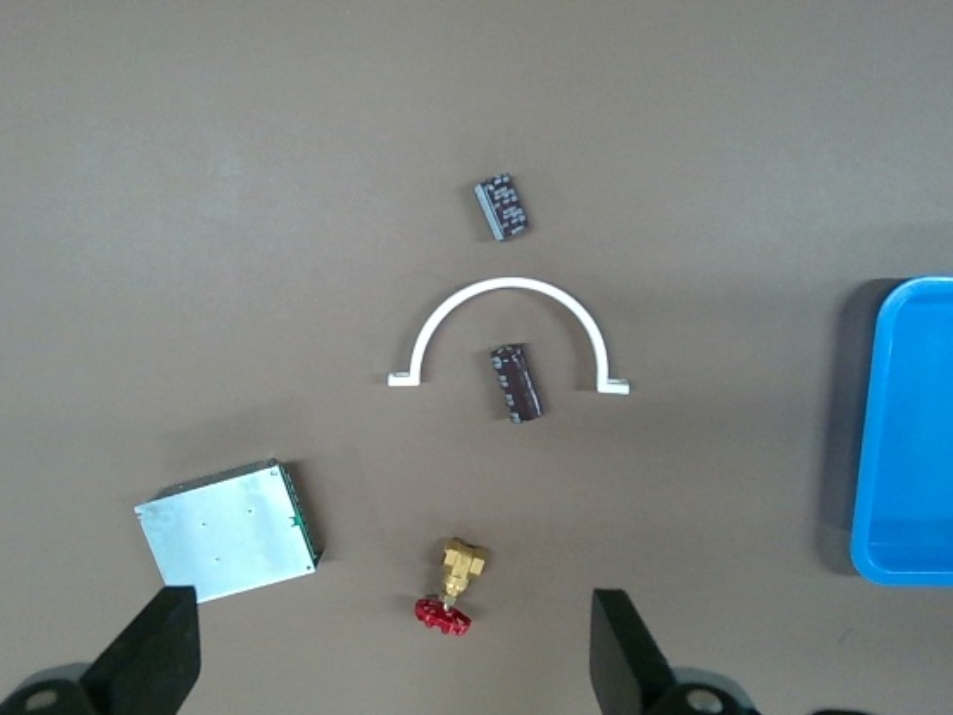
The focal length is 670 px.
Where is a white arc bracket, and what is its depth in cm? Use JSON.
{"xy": [402, 378], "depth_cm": 54.7}
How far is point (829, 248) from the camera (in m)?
0.549
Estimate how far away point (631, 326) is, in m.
0.563
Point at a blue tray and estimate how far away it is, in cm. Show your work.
Location: (919, 490)
Edges: (916, 279), (916, 583)
Size in pixels = 583 - 279 = 304 px
Physical size: about 26.0 cm
Distance = focal length * physical size / size in pixels = 670 * 26.0 / 304 = 57.3 cm
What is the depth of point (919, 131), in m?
0.532
